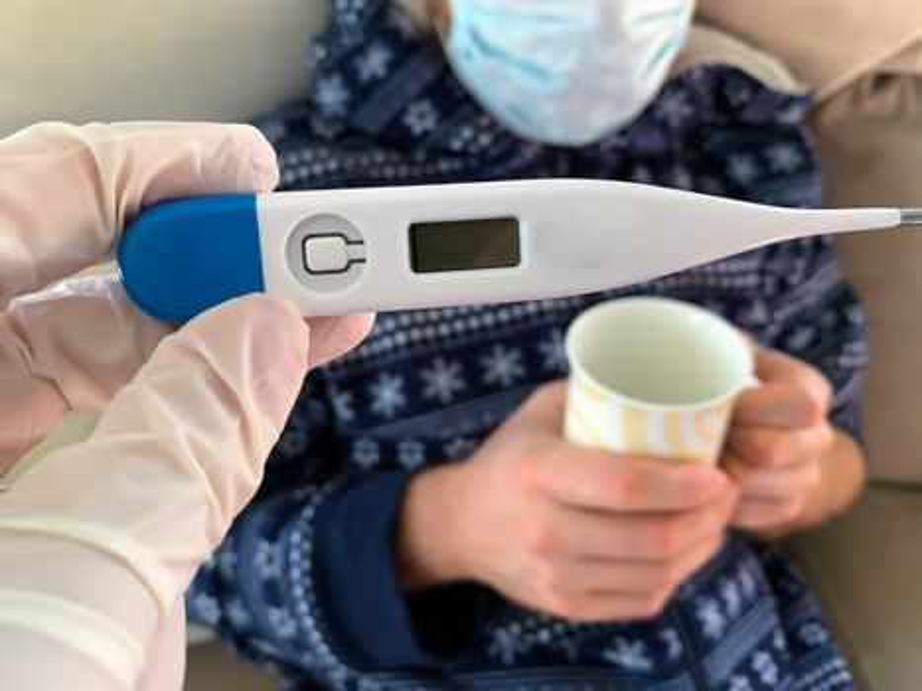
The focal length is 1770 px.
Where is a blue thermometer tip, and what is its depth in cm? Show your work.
Position in the image: (192, 255)
Endpoints: (123, 283), (257, 228)
Size in pixels = √((257 - 123)² + (283 - 228)²) = 145 px
True size ≈ 2.2 cm
Distance = focal length × true size / size in pixels = 1770 × 2.2 / 145 = 26.9 cm
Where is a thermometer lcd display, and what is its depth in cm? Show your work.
Position in the image: (464, 245)
Endpoints: (411, 247), (520, 243)
Size in pixels = √((520 - 411)² + (247 - 243)²) = 109 px
True size ≈ 1.6 cm
Distance = focal length × true size / size in pixels = 1770 × 1.6 / 109 = 26.0 cm
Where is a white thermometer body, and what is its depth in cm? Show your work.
Position in the image: (445, 245)
Endpoints: (119, 257), (919, 216)
Size in pixels = √((919 - 119)² + (257 - 216)²) = 801 px
True size ≈ 11.9 cm
Distance = focal length × true size / size in pixels = 1770 × 11.9 / 801 = 26.3 cm
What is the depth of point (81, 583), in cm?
23.5
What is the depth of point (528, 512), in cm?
36.7
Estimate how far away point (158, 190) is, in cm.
27.5
